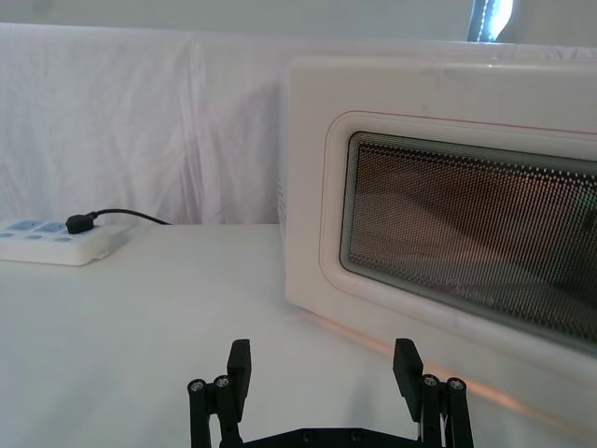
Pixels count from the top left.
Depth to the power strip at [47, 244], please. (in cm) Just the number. 46.8
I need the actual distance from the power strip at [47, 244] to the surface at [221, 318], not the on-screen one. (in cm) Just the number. 26.7
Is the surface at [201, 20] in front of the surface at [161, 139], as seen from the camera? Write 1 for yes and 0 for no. 0
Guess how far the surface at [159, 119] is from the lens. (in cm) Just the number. 60.7
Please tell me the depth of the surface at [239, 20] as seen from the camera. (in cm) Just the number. 75.4
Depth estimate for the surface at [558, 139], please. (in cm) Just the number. 22.6
